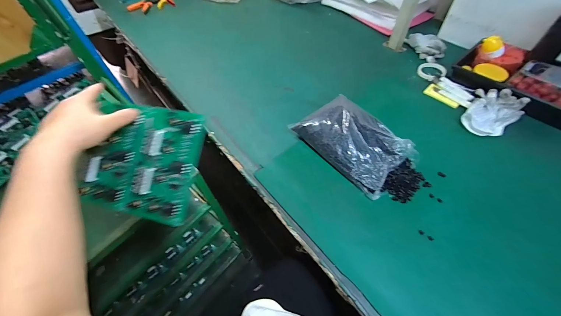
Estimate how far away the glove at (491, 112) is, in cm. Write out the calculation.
Opposite edges: (462, 114), (524, 114)
True size ≈ 17.5 cm
Size in the image = 524 - 462 = 62 px
Focal length ≈ 240 px
Depth = focal length · true size / size in the image = 240 · 17.5 / 62 = 67.7 cm
